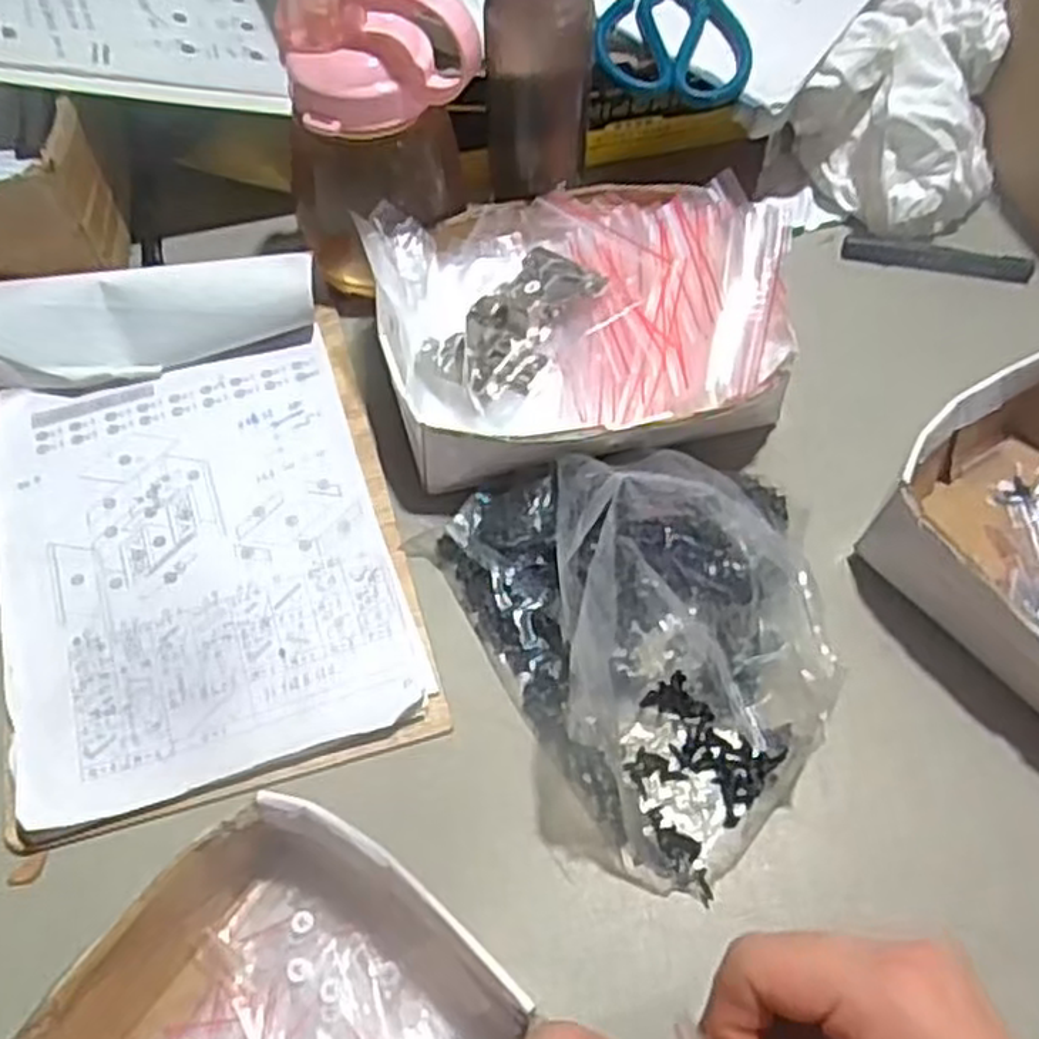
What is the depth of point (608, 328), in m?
0.559
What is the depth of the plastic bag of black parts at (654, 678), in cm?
49.3
